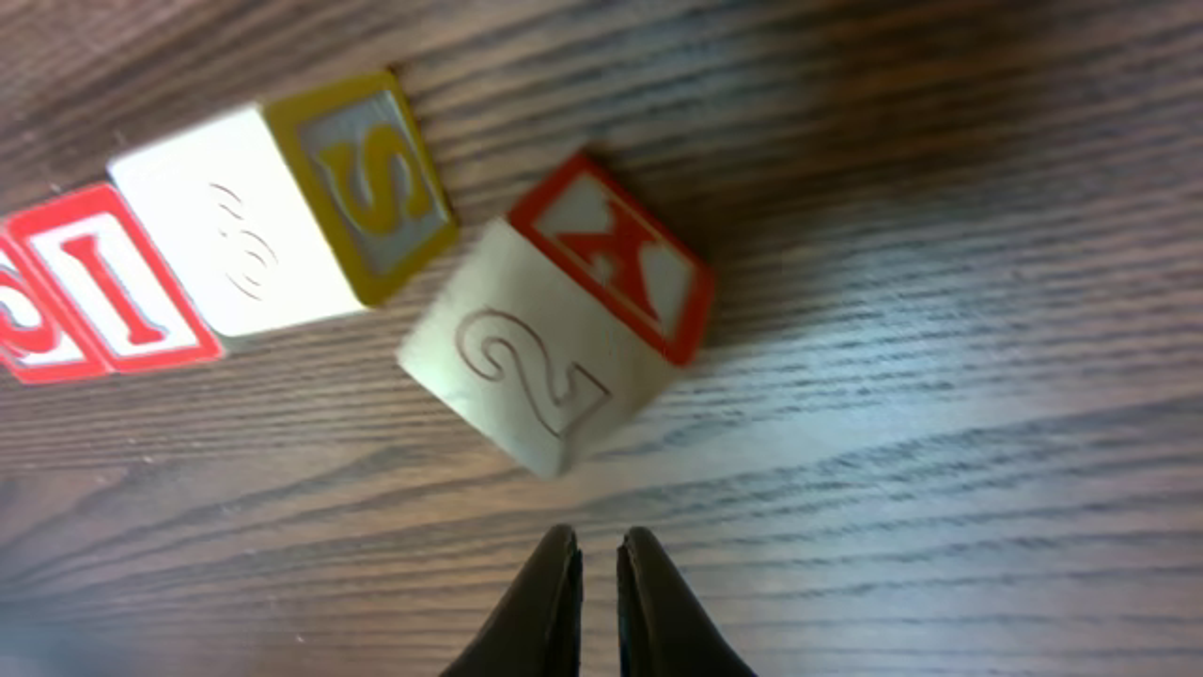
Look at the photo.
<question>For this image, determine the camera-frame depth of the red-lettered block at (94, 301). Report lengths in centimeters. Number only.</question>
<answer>9.9</answer>
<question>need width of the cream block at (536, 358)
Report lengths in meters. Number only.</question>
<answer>0.041</answer>
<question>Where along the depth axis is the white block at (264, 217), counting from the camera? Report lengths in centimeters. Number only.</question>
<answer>8.0</answer>
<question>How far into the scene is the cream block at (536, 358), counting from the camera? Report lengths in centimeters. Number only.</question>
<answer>7.8</answer>
